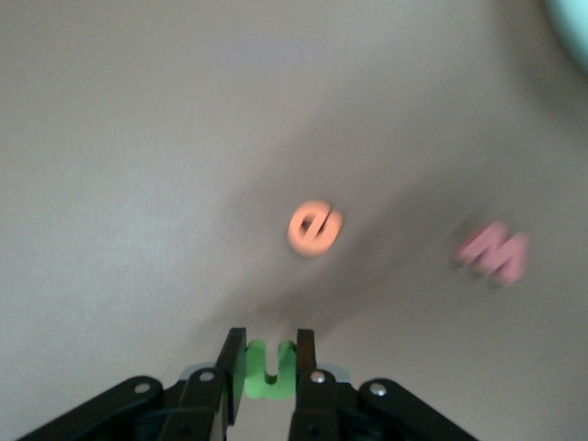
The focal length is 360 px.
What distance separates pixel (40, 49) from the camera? Approx. 18.5 cm.
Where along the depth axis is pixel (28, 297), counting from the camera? Approx. 19.5 cm.
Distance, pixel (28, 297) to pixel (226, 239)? Approx. 11.5 cm.
